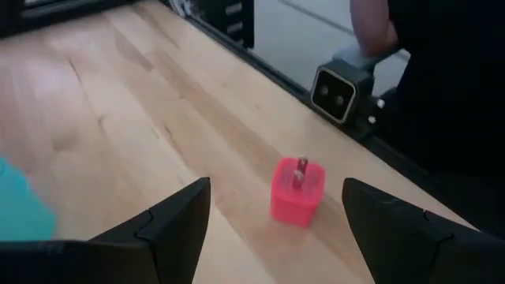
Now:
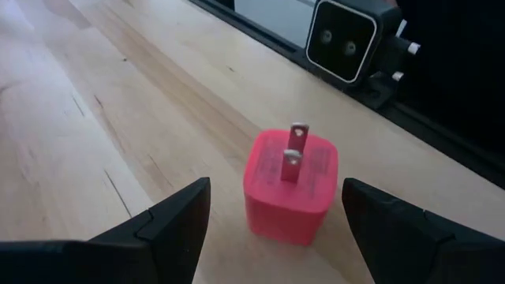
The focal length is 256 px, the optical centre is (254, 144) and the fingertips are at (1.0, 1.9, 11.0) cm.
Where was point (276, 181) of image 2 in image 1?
[289, 187]
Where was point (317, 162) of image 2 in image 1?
[313, 178]
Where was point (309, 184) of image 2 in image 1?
[308, 190]
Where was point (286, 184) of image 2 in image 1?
[294, 189]
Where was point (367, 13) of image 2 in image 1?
[348, 80]
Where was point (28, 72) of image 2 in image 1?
[115, 105]
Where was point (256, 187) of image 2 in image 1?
[278, 190]
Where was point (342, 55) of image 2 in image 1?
[334, 104]
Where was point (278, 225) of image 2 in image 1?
[289, 213]
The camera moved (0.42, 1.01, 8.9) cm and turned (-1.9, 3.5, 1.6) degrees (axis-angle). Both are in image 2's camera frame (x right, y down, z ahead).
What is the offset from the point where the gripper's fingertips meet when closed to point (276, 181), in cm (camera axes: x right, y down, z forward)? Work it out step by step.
Match in image 1: (289, 187)
Lens distortion: small
With the camera's turn undone = (289, 187) rotated by (1.9, -3.5, -1.6) degrees = (274, 177)
Parallax in y = 177 − 181 = -4 px, too small to triangulate
Estimated depth ≈ 10.3 cm
Right of the camera = (x − centre x) × depth ÷ focal length = (276 − 254) × 10.3 ÷ 256 = 0.9 cm
Down from the camera = (y − centre y) × depth ÷ focal length = (181 − 144) × 10.3 ÷ 256 = 1.5 cm
From the fingertips = (right, down, depth) − fingertips = (0.9, 1.5, 10.3) − (1.0, 1.9, 11.0) = (-0.1, -0.4, -0.7) cm
Would the fingertips close on that exact spot? yes
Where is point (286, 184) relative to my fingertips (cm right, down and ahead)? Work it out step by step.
Match in image 1: (294, 189)
Lens distortion: small
With the camera's turn undone = (294, 189) rotated by (1.9, -3.5, -1.6) degrees = (279, 179)
Parallax in x = 279 − 286 = -7 px, too small to triangulate
Estimated depth ≈ 10.2 cm
Right of the camera = (x − centre x) × depth ÷ focal length = (286 − 254) × 10.2 ÷ 256 = 1.3 cm
Down from the camera = (y − centre y) × depth ÷ focal length = (184 − 144) × 10.2 ÷ 256 = 1.6 cm
From the fingertips = (right, down, depth) − fingertips = (1.3, 1.6, 10.2) − (1.0, 1.9, 11.0) = (0.3, -0.3, -0.8) cm
Would the fingertips close on that exact spot? yes
